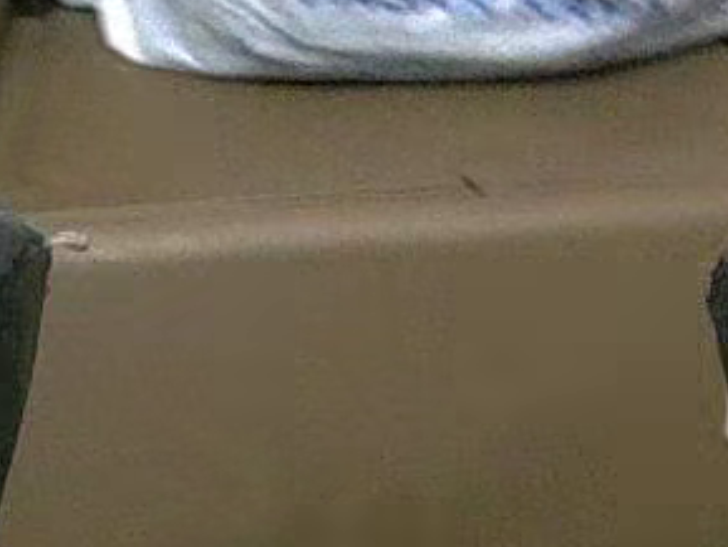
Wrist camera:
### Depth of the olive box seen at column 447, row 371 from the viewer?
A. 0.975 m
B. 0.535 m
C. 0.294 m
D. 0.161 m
C

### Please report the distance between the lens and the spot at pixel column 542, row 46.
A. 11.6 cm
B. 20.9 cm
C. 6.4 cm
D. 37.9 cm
D

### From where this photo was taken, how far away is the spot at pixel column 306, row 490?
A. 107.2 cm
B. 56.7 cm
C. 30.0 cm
C

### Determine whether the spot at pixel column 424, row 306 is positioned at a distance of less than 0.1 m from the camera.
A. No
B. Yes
A

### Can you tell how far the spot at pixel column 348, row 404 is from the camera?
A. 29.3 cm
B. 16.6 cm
A

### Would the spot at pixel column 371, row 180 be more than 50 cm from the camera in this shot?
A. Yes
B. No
B

